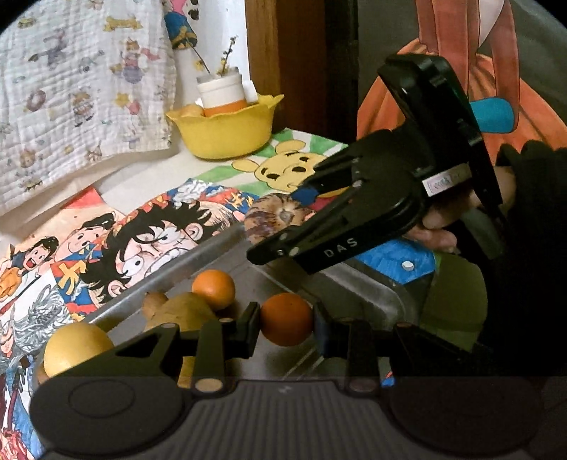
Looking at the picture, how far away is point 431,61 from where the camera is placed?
84mm

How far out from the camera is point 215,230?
0.300 meters

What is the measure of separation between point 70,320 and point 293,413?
268 mm

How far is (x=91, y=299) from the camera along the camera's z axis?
216mm

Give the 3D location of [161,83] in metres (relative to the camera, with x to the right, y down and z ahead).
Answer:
(-0.232, -0.299, 0.376)

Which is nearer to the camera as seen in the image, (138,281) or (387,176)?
(387,176)

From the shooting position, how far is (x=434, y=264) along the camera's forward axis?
20.7cm

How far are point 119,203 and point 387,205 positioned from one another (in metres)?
0.414

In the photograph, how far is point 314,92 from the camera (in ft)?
1.933

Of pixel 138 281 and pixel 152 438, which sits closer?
pixel 152 438

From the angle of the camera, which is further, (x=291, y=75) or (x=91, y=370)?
(x=291, y=75)

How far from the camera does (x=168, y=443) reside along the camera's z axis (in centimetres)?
3.6

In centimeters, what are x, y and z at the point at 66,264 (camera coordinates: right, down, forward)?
(-28.3, 2.5, 24.9)

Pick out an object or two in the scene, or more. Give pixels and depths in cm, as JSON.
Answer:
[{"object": "small orange", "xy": [286, 319], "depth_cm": 13.9}]

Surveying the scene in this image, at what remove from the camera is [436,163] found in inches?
4.88

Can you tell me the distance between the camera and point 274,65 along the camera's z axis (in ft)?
1.506

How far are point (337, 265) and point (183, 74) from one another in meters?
0.498

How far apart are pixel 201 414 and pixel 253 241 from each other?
0.172 metres
